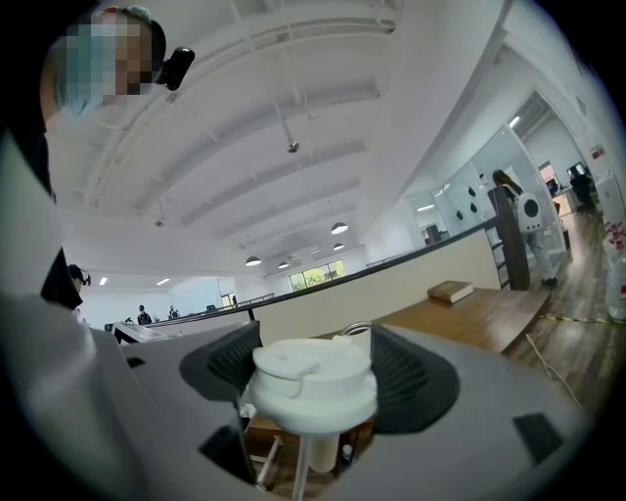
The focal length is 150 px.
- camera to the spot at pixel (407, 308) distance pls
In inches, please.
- 28.0in
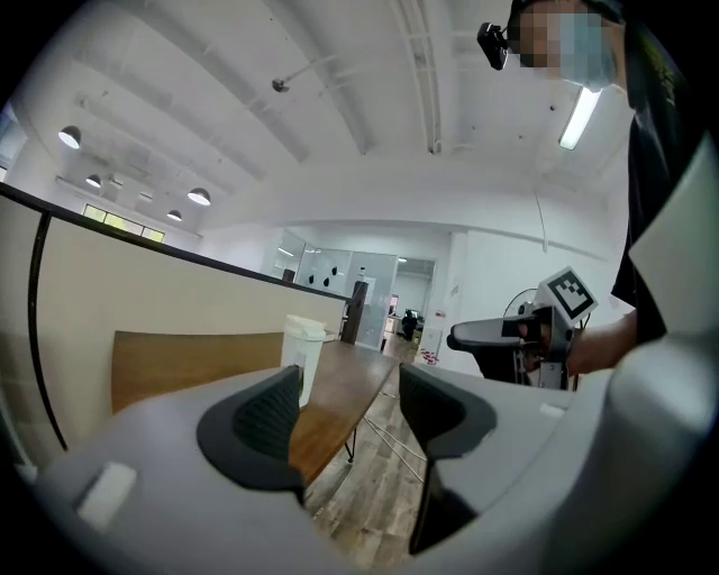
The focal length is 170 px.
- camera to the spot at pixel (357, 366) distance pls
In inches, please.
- 25.4in
